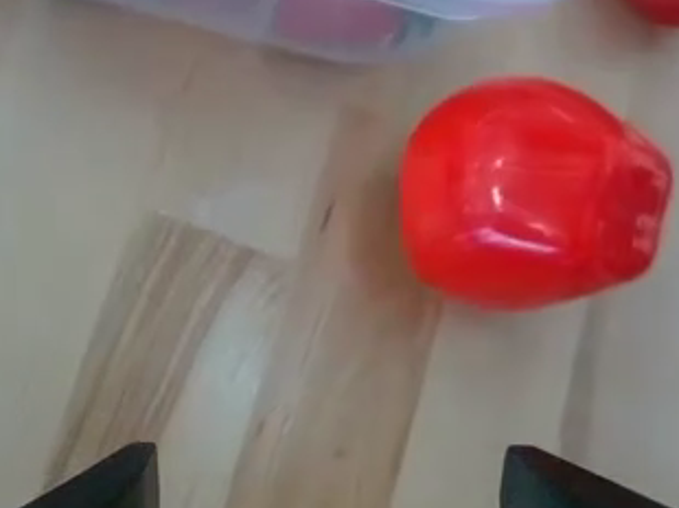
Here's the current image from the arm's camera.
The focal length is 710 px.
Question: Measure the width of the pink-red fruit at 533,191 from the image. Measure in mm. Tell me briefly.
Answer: 60 millimetres wide.

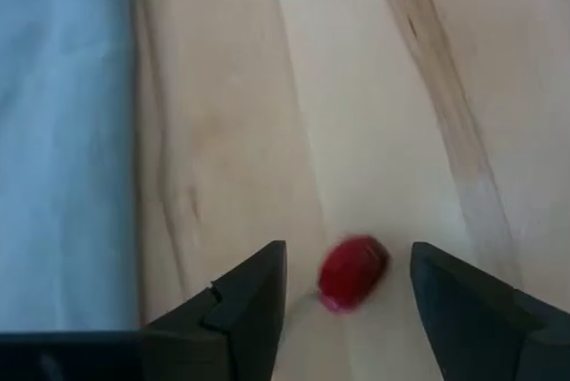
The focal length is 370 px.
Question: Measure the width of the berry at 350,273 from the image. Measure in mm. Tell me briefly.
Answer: 17 millimetres wide.

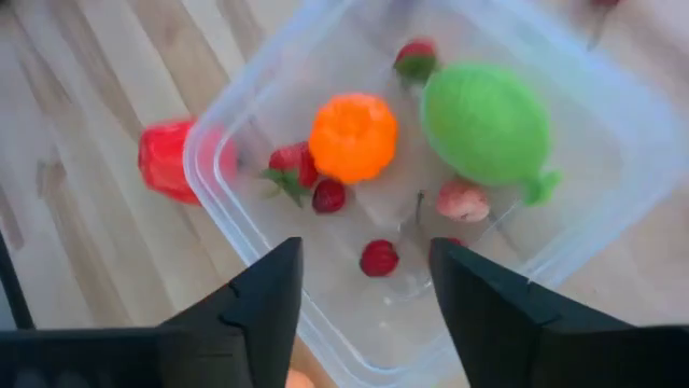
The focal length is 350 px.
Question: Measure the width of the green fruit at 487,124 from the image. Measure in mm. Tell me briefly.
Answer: 67 millimetres wide.

